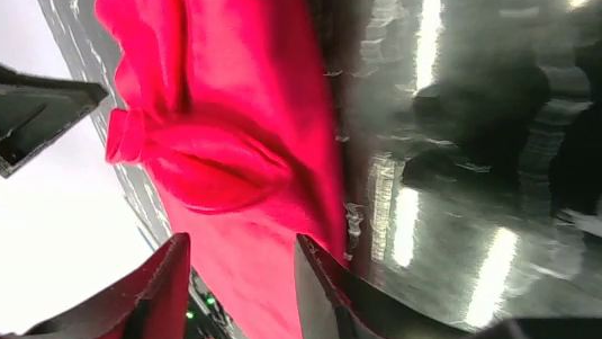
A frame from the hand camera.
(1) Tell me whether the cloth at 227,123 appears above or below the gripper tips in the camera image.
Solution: In the camera image, the cloth at 227,123 is above the gripper tips.
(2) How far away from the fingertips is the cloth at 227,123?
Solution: My estimate: 4.1 cm.
